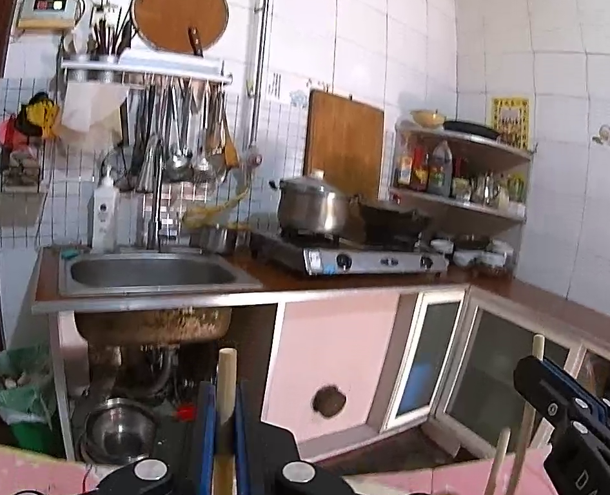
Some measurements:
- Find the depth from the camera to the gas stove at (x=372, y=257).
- 50.3 inches.
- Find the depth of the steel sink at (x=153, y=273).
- 40.5 inches.
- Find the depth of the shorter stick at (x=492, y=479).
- 6.5 inches.
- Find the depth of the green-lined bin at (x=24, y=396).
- 33.6 inches.
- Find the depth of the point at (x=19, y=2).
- 35.5 inches.
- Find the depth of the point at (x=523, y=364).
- 6.5 inches.
